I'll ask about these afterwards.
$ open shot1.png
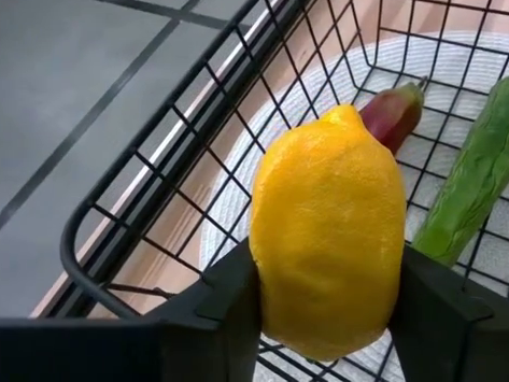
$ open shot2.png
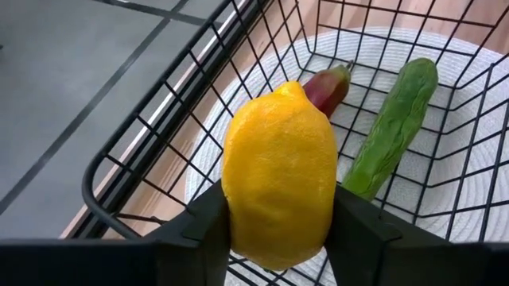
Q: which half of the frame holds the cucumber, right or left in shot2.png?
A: right
